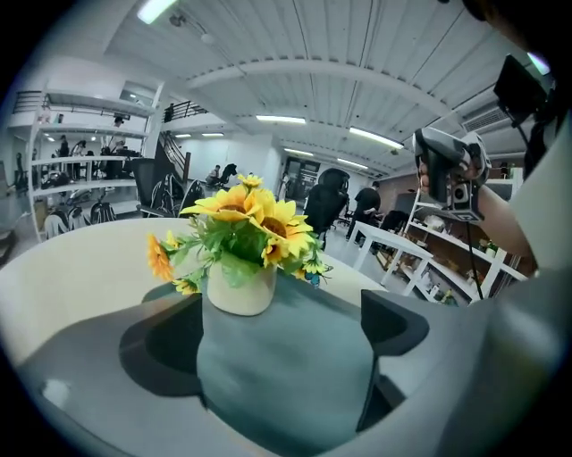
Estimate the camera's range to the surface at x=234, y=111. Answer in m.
Roughly 3.128 m from the viewpoint.
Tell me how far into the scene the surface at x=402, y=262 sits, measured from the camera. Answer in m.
The camera is 2.054 m from the surface at x=402, y=262.
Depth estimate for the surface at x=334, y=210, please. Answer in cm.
Looks like 99.9 cm.
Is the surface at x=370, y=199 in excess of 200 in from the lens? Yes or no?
no
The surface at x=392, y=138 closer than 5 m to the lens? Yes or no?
yes
